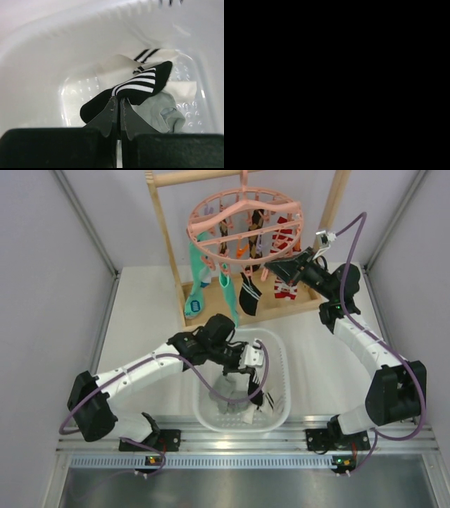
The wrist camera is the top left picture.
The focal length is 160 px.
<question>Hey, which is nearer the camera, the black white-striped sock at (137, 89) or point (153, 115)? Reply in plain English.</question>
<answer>It's the black white-striped sock at (137, 89).</answer>
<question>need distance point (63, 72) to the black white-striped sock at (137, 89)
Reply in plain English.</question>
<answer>About 21.1 centimeters.</answer>
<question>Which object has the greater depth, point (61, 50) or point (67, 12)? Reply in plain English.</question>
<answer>Point (61, 50) is further away.</answer>
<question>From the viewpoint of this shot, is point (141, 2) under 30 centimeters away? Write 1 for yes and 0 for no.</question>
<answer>1</answer>
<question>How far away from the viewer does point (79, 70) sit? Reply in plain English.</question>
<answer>32.5 centimeters or so.</answer>
